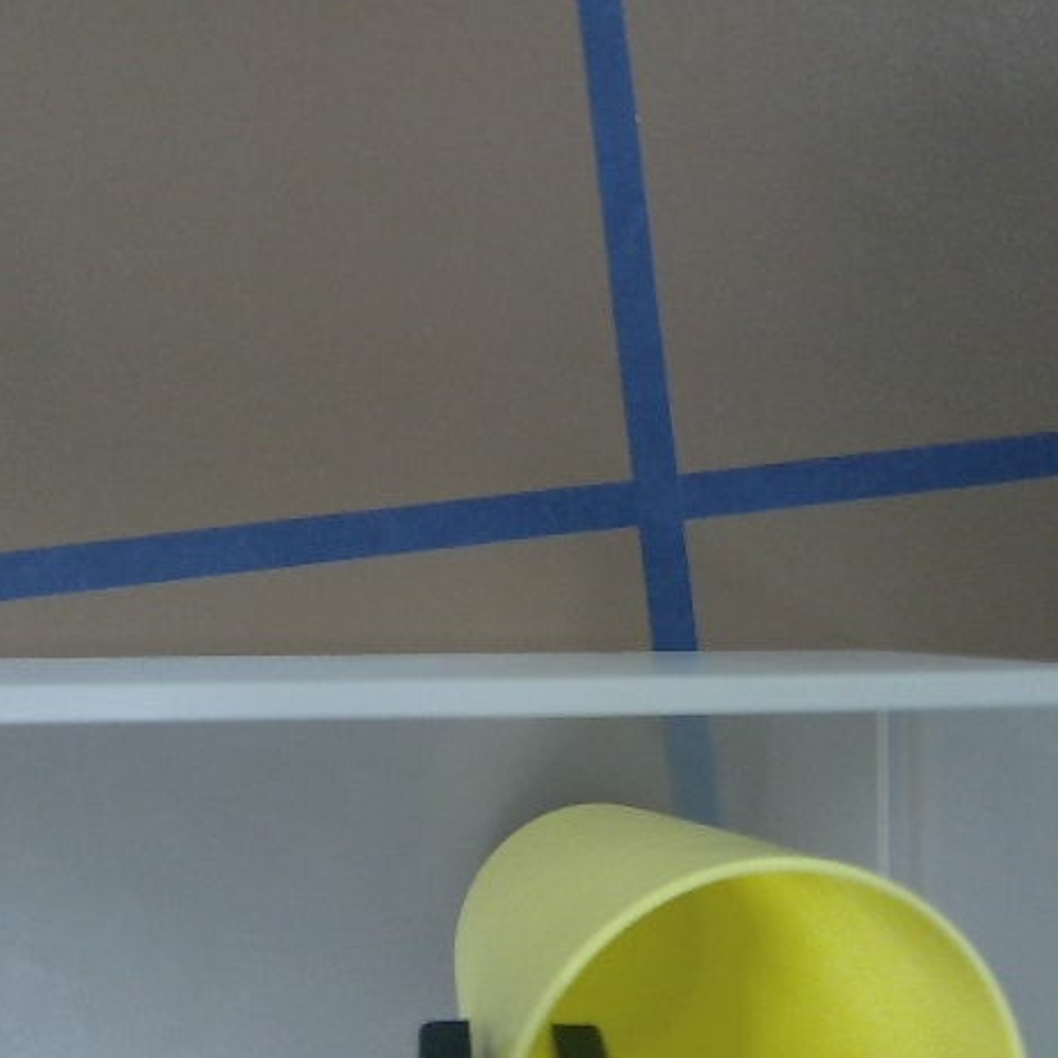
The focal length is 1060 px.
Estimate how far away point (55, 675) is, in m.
0.22
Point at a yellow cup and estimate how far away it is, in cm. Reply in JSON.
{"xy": [688, 938], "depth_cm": 21.4}
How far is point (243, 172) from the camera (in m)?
0.23
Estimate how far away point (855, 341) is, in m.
0.23
